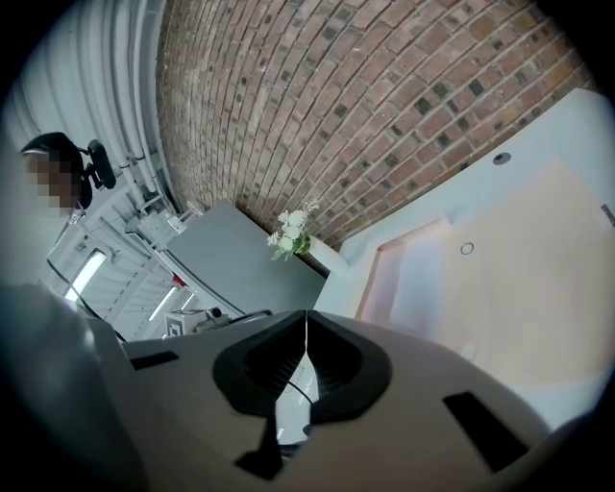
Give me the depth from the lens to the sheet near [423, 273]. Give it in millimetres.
Around 270 mm
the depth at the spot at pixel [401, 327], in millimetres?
Around 234 mm
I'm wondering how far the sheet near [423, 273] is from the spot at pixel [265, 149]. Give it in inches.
Around 29.5 in
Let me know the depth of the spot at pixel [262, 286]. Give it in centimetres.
Around 81.6 cm
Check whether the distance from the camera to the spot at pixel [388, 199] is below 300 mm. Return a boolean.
False
